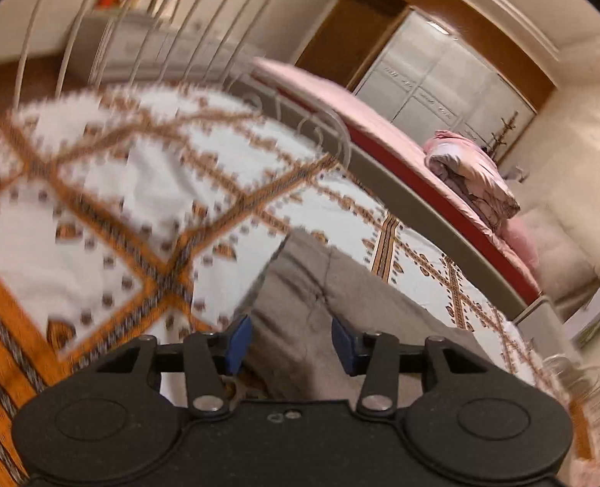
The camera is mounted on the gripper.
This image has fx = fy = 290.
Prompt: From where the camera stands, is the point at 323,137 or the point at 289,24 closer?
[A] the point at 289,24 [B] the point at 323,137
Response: B

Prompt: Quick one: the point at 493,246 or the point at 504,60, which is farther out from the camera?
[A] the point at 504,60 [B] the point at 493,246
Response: A

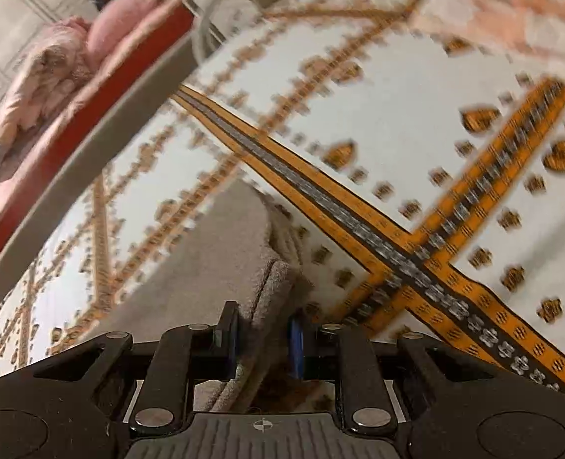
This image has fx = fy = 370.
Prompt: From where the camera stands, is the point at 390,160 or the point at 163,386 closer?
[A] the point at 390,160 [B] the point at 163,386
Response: B

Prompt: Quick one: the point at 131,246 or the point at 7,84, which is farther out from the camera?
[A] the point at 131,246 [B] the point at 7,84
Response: B

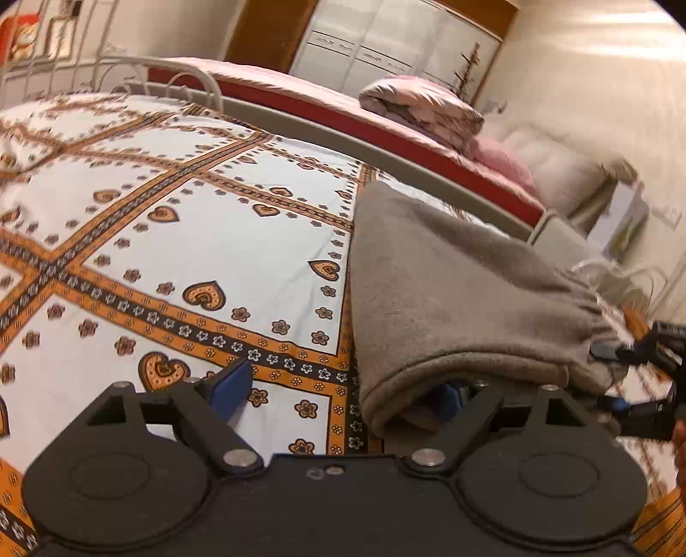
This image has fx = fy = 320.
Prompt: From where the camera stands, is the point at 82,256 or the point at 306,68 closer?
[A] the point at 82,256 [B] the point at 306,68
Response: A

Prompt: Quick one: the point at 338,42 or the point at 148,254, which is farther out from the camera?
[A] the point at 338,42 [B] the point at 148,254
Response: A

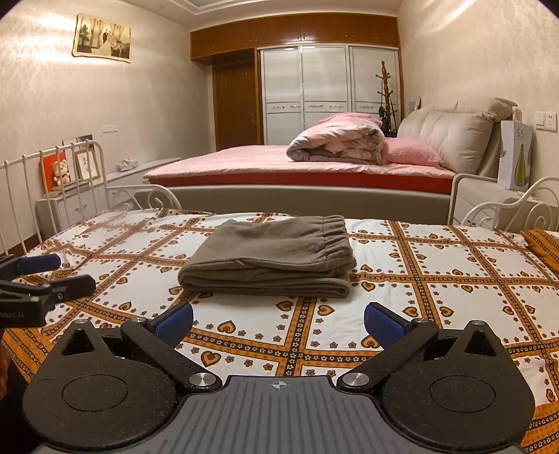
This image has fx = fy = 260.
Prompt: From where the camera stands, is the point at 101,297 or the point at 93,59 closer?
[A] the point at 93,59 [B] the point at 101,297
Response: B

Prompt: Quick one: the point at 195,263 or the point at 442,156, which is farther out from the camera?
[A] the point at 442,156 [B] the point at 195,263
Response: A

